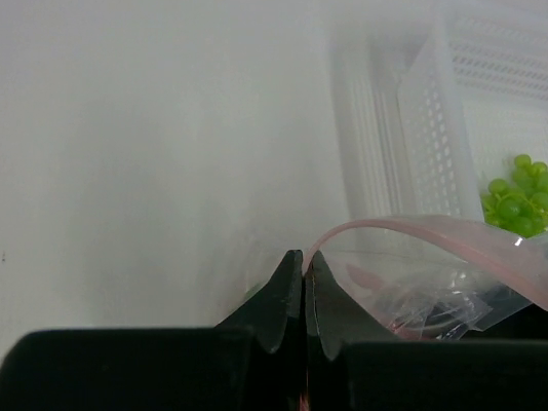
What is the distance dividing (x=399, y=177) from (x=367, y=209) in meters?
0.055

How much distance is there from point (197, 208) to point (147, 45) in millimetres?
139

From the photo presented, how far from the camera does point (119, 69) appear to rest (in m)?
0.318

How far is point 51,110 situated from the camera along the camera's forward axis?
0.293 metres

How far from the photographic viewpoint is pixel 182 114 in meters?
0.327

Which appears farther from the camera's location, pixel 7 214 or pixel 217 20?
pixel 217 20

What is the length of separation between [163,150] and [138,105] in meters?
0.040

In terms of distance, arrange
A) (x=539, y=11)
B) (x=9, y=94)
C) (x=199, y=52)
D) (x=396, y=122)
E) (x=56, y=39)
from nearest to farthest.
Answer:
(x=9, y=94), (x=56, y=39), (x=199, y=52), (x=396, y=122), (x=539, y=11)

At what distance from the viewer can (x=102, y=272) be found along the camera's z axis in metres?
0.278

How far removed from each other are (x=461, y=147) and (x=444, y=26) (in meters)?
0.105

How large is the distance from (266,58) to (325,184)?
12.9 cm

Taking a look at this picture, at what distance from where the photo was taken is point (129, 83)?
1.042 feet

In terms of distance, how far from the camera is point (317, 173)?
360 millimetres

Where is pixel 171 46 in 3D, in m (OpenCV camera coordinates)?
(-0.084, -0.131, 0.338)

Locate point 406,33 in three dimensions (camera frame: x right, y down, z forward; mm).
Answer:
(152, -197, 449)

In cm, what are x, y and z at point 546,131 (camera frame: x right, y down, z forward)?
(35.8, -9.8, 50.0)

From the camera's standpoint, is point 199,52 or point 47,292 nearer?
point 47,292

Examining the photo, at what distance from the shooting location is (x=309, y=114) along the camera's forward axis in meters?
0.372

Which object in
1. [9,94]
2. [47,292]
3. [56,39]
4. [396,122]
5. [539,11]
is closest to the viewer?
[47,292]

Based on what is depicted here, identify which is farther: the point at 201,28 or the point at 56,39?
the point at 201,28

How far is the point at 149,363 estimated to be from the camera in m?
0.033

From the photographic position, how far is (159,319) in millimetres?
284

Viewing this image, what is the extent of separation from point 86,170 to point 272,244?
14.7 cm
